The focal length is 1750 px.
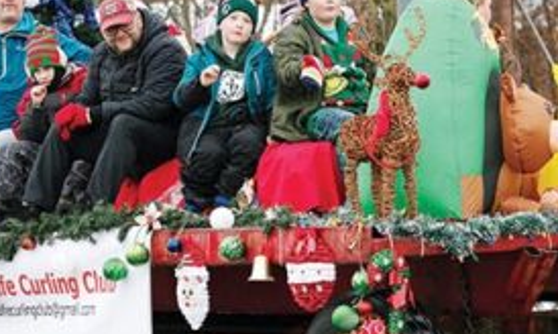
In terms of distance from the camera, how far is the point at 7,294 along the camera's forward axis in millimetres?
8880

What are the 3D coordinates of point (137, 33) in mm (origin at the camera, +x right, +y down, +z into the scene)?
(-734, -692, 9045)

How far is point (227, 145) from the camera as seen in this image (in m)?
8.52

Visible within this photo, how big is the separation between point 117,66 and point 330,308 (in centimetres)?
226

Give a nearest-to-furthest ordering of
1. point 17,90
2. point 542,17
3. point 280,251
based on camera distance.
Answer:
1. point 280,251
2. point 17,90
3. point 542,17

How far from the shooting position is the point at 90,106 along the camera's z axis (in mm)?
9093

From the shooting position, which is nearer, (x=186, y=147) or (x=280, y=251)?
(x=280, y=251)

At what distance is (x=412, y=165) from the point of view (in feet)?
23.4

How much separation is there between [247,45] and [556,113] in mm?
1537

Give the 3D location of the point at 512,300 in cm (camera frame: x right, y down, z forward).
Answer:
(101, 58, 759)

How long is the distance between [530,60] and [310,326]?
1281cm

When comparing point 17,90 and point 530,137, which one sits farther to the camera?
point 17,90

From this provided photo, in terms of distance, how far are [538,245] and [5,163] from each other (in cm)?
332

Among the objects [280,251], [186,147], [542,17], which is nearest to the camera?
[280,251]

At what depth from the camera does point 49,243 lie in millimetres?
8545

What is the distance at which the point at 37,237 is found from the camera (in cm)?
858

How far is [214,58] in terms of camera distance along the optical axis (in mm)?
8584

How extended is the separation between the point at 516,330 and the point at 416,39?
55.1 inches

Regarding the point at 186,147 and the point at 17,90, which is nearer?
the point at 186,147

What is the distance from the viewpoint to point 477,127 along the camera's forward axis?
7.68 m

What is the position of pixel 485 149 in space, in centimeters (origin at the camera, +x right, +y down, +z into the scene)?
(91, -8, 770)

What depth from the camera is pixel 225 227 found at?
759 centimetres

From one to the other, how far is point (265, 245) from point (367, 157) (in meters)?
0.62
